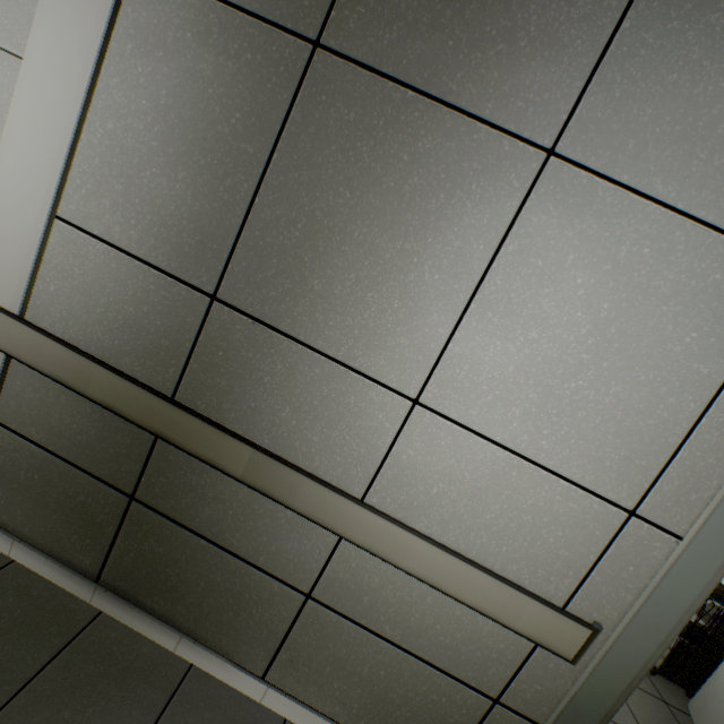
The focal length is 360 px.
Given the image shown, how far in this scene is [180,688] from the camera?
1596mm

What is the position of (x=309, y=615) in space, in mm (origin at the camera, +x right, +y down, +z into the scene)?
(-235, 1133, 1614)

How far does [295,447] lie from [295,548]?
46 centimetres

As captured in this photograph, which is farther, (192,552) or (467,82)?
(192,552)

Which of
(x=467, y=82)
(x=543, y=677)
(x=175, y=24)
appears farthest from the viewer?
(x=543, y=677)

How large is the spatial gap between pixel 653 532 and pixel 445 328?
3.63 ft

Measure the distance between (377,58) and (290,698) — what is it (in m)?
2.68

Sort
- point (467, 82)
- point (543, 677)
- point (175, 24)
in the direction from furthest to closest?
point (543, 677)
point (175, 24)
point (467, 82)

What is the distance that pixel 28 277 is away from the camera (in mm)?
1542

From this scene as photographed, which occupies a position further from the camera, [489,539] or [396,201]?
[489,539]

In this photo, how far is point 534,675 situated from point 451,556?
662mm

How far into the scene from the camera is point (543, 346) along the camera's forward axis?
4.40ft

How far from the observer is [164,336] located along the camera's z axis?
1.53m

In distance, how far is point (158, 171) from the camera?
1.44 meters

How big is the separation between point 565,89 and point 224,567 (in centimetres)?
230

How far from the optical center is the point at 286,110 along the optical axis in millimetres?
1348

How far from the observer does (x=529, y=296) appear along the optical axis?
1323 mm

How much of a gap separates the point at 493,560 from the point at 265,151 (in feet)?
6.06

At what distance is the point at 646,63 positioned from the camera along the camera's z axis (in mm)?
1185

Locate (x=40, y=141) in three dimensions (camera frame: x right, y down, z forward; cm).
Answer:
(-129, -89, 146)

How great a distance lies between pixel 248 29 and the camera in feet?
4.36

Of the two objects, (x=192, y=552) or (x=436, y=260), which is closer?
(x=436, y=260)

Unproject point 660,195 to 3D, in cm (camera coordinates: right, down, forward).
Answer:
(101, -57, 123)
